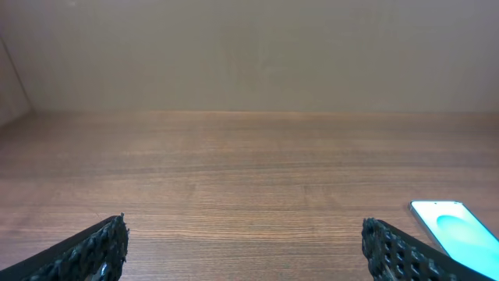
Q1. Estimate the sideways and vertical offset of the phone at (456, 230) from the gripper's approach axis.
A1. Right 25.0 centimeters / down 15.8 centimeters.

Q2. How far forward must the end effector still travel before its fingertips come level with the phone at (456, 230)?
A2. About 15.3 centimeters.

